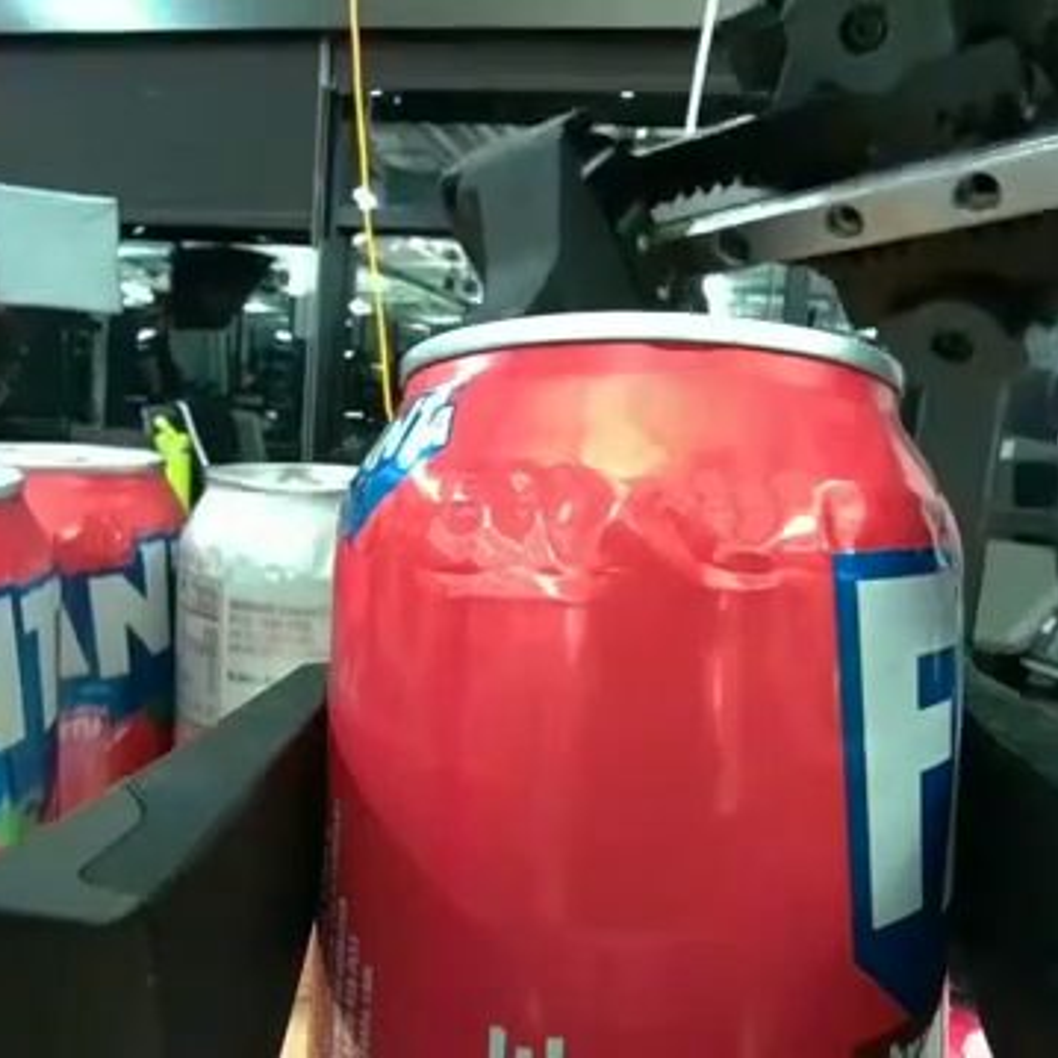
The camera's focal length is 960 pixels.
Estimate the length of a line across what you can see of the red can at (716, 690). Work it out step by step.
True size ≈ 5.5 cm
Opposite edges: (331, 681), (959, 696)
Size in the image = sqrt((959 - 331)^2 + (696 - 681)^2) = 628 px
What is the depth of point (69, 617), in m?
0.214
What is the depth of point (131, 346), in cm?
331.9
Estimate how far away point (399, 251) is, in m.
3.382
